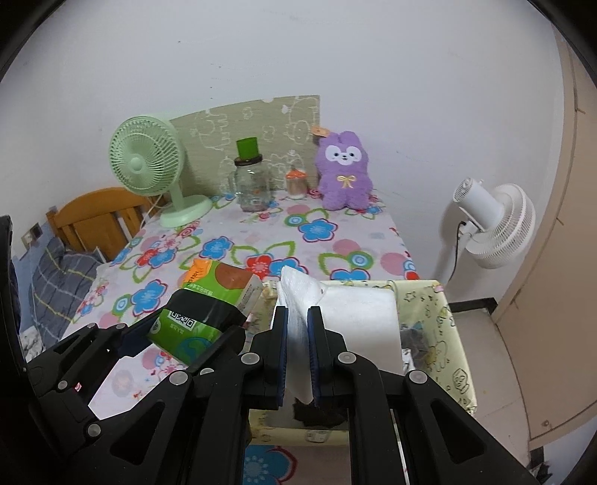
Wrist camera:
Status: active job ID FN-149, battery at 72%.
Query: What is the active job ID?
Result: FN-149
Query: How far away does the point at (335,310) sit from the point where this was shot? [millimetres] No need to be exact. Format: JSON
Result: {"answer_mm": 129}
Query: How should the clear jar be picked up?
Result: Gently, gripping around its body
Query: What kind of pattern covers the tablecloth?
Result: Colourful flowers and circles
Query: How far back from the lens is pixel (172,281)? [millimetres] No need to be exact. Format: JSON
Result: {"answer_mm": 396}
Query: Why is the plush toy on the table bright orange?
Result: The plush toy is actually purple, not orange.
